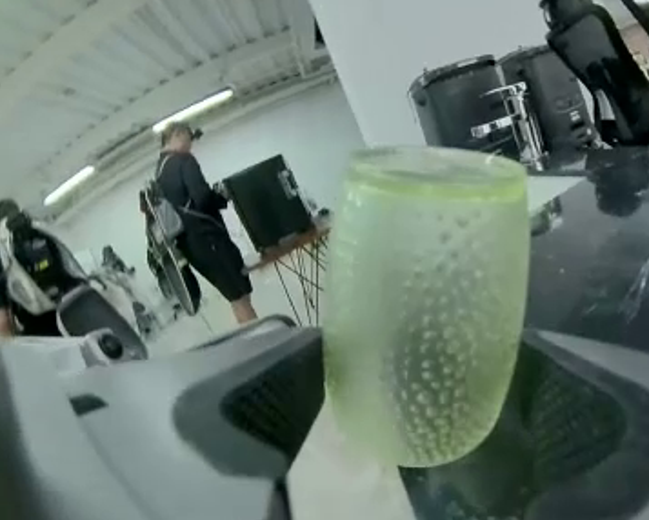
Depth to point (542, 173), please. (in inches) 15 inches
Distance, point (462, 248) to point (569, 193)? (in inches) 14 inches
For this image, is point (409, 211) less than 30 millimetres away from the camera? No
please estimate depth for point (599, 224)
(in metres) 0.18 metres
